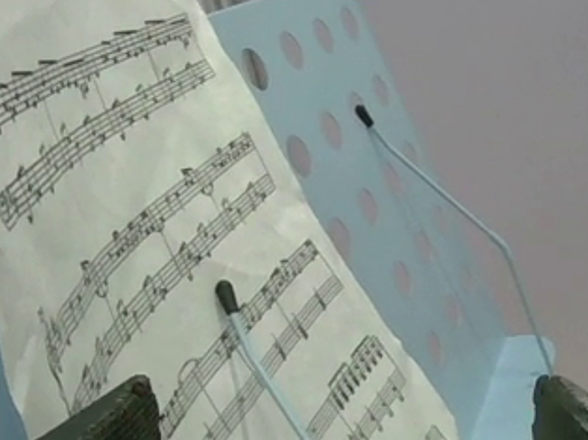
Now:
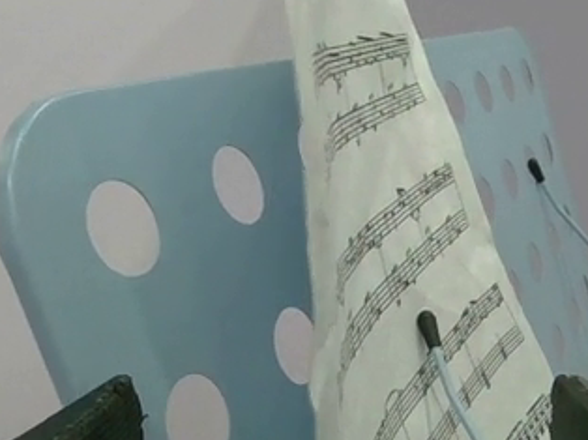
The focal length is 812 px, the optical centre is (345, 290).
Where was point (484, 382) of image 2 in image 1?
[300, 334]
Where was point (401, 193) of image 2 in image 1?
[188, 173]
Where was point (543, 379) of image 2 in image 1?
[369, 320]
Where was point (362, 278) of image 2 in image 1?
[138, 264]
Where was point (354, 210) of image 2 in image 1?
[119, 204]
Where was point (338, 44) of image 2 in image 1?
[81, 49]
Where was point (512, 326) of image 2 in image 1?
[329, 276]
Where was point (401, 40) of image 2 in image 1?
[179, 21]
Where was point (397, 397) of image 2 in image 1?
[195, 366]
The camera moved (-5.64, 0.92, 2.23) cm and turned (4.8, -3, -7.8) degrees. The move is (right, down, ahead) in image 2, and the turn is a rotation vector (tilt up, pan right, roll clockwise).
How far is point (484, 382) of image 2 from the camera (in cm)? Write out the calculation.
Match in image 1: (300, 334)
Lens distortion: small
With the camera's turn undone = (300, 334) rotated by (-4.8, 3, 7.8) degrees = (332, 399)
Disparity in x = 332 - 484 = -152 px
Pixels from centre = 332 - 345 = -13 px
Depth = (focal length * move right - pixels from centre * move ahead) / disparity = (812 * (-5.64) - (-13) * 2.23) / (-152) = (-4579.68 - (-28.99)) / (-152) = -4550.69 / (-152) = 29.9 cm
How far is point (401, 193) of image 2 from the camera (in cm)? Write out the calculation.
Match in image 1: (188, 173)
Lens distortion: small
With the camera's turn undone = (188, 173) rotated by (-4.8, 3, 7.8) degrees = (245, 225)
Disparity in x = 245 - 401 = -156 px
Pixels from centre = 245 - 345 = -100 px
Depth = (focal length * move right - pixels from centre * move ahead) / disparity = (812 * (-5.64) - (-100) * 2.23) / (-156) = (-4579.68 - (-223)) / (-156) = -4356.68 / (-156) = 27.9 cm
